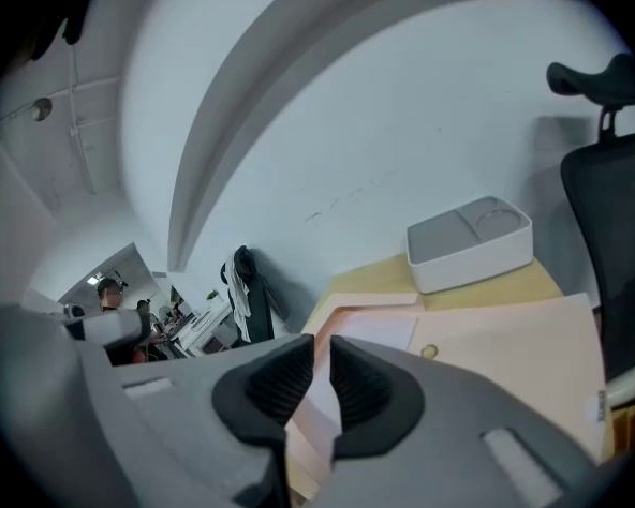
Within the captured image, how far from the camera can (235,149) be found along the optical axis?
22.79 inches

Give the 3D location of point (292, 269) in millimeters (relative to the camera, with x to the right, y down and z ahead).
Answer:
(-129, 79, 817)

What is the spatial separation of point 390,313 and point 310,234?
42.6cm

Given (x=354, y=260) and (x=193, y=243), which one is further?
(x=193, y=243)

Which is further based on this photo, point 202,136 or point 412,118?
point 202,136

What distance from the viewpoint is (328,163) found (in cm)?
46.8

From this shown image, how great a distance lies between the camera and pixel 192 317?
270.1 cm

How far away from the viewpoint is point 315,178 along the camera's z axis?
0.514 meters

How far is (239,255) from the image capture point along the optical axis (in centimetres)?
75.5

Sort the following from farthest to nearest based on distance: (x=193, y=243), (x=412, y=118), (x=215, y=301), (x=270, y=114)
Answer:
(x=215, y=301)
(x=193, y=243)
(x=270, y=114)
(x=412, y=118)

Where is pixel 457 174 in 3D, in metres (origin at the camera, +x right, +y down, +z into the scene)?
(0.372, -0.216, 0.322)

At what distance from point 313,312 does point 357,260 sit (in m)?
0.256

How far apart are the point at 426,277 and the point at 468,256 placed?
9.3 centimetres

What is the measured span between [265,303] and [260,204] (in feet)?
1.426

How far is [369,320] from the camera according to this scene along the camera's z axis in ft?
1.172

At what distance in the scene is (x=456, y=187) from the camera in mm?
339

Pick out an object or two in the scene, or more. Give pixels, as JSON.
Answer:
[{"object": "folder", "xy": [515, 347]}]

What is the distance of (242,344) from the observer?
860 mm
